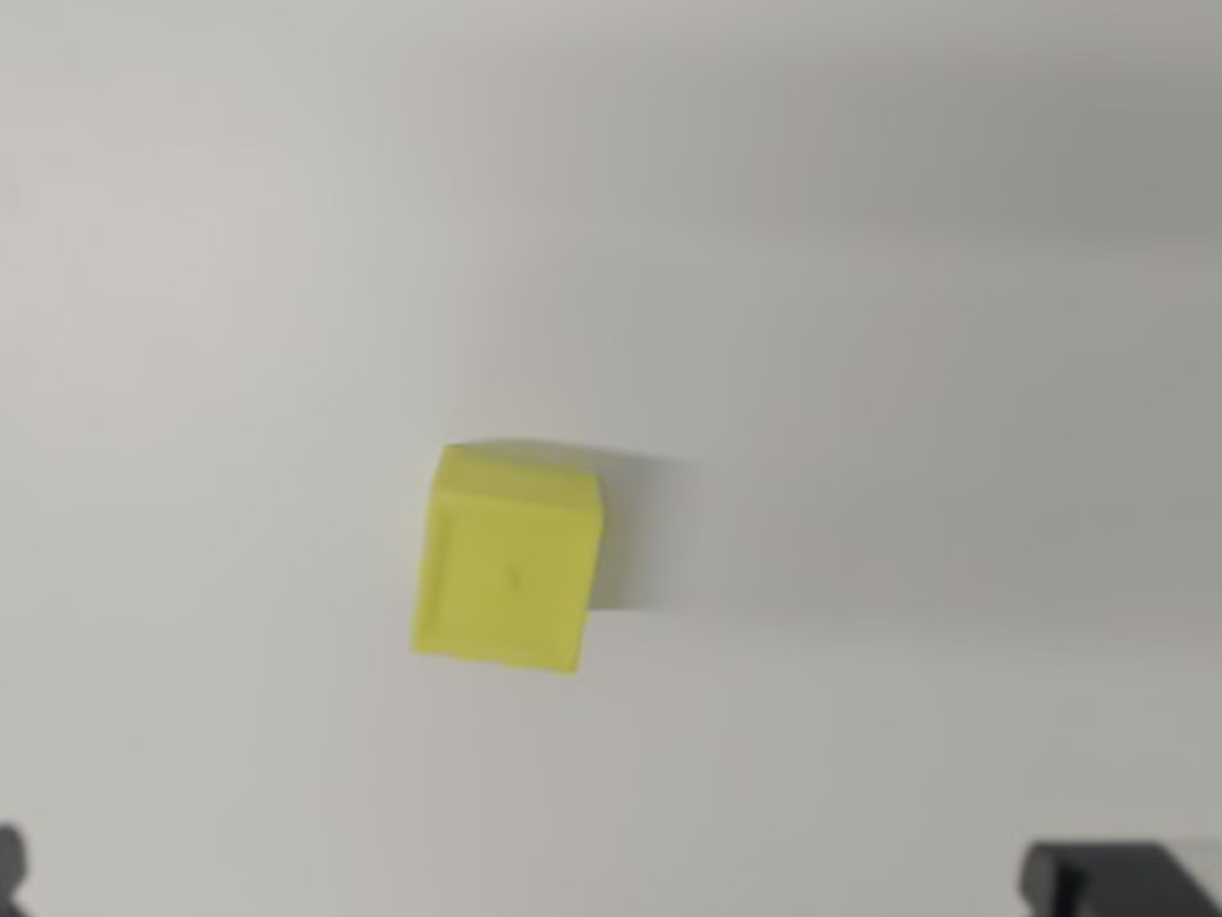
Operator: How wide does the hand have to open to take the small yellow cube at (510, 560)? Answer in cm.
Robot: About 5.3 cm.
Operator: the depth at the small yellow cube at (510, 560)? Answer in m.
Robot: About 0.385 m.
